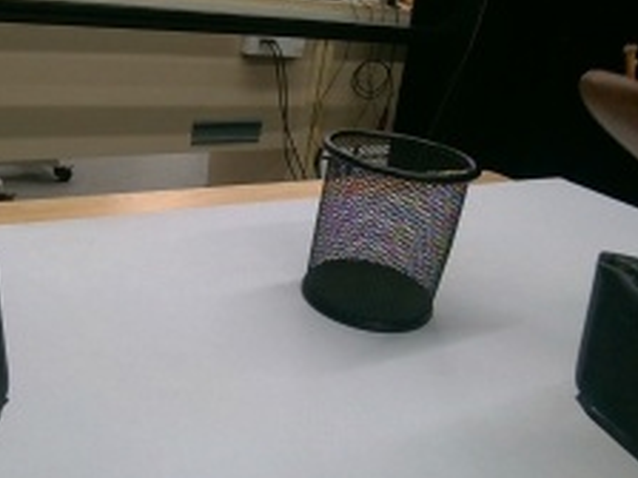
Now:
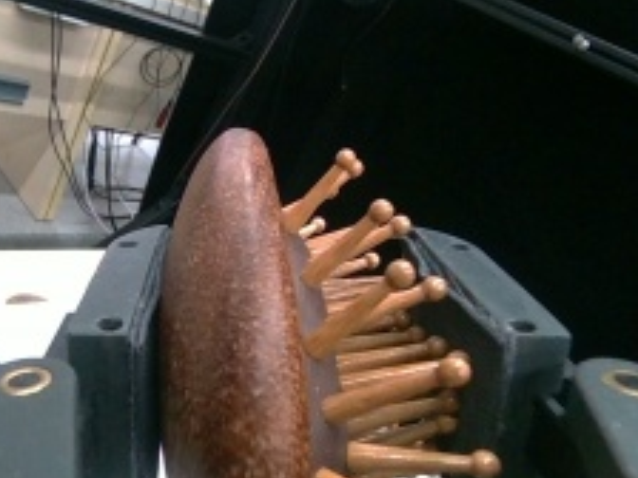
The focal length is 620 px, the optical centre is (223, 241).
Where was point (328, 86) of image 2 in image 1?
[549, 42]
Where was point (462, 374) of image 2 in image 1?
out of view
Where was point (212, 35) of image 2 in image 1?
[421, 25]
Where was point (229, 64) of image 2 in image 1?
[444, 47]
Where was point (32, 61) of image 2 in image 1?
[261, 100]
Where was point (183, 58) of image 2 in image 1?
[391, 65]
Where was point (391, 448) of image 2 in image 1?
out of view
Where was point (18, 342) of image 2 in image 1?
hidden
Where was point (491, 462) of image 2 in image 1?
out of view
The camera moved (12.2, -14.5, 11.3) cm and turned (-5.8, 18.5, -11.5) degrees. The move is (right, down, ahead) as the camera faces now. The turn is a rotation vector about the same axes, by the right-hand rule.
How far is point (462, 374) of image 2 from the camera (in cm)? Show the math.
Match in image 1: out of view, so can't triangulate
Depth by eye ≈ 8.4 cm
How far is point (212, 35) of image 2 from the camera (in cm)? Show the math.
Match in image 1: (421, 25)
Lens distortion: small
Corrected for the turn = (421, 25) rotated by (5.8, -18.5, 11.5) degrees = (263, -9)
Disparity in x = 263 - 212 = 51 px
Pixels from centre = 263 - 223 = 40 px
Depth = (focal length · move right - pixels from centre · move ahead) / disparity = (620 · 12.2 - 40 · 11.3) / 51 = (7564 - 452) / 51 = 7112 / 51 = 139.5 cm
